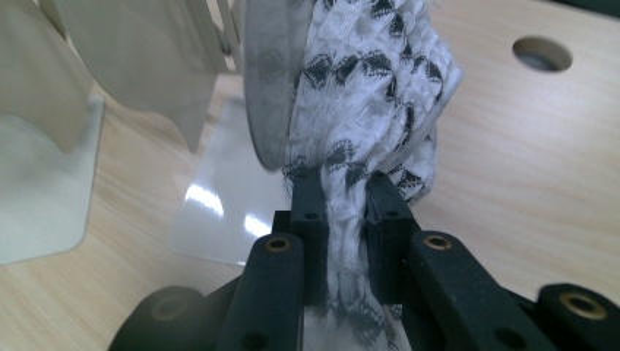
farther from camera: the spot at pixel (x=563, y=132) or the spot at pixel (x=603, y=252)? the spot at pixel (x=563, y=132)
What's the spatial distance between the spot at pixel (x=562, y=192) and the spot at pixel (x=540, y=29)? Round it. 7 inches
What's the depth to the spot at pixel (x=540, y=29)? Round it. 12 inches
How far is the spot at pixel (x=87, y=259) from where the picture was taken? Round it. 8 inches
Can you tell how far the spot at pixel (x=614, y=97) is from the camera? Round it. 10 inches
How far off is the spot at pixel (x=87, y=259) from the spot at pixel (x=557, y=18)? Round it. 18 inches
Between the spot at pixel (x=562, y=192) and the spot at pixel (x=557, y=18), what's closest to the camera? the spot at pixel (x=562, y=192)
